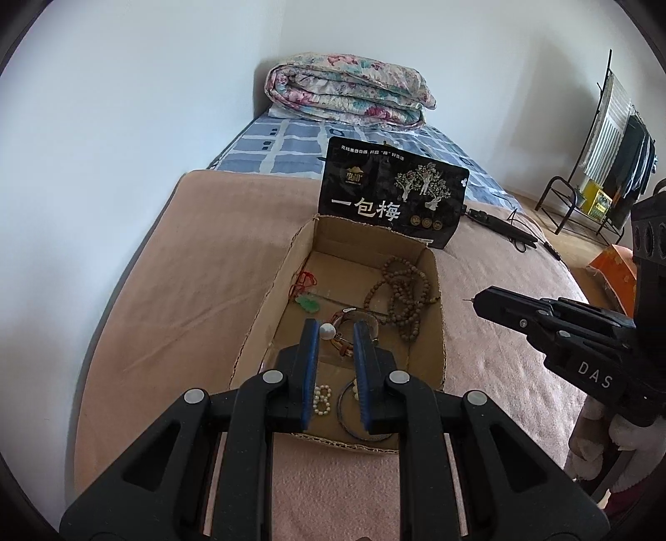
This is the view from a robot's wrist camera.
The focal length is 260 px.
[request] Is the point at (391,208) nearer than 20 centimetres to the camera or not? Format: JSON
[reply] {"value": false}
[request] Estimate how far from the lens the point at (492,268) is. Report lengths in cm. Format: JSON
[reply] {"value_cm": 42.5}
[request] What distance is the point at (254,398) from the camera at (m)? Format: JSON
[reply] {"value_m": 0.067}
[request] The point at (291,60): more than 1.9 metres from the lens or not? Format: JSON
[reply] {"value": false}
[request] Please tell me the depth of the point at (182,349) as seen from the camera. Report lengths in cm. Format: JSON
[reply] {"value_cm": 23.6}
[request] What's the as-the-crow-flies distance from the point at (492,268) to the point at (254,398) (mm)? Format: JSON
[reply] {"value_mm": 487}
